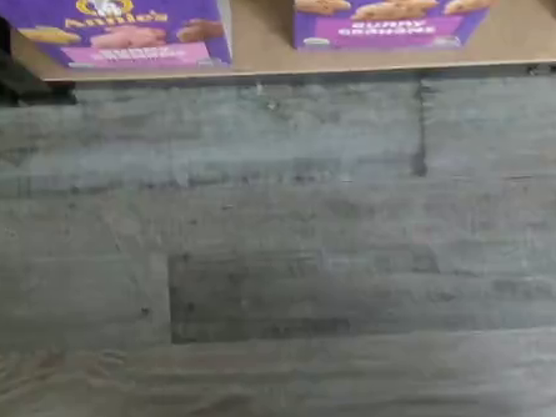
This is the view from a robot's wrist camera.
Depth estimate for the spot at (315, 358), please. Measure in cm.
68.1 centimeters.
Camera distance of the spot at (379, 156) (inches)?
27.5 inches.
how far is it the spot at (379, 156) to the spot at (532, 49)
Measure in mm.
155 millimeters.
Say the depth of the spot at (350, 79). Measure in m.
0.707 meters.
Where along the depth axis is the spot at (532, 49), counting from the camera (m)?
0.634 meters.
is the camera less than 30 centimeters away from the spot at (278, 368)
No.
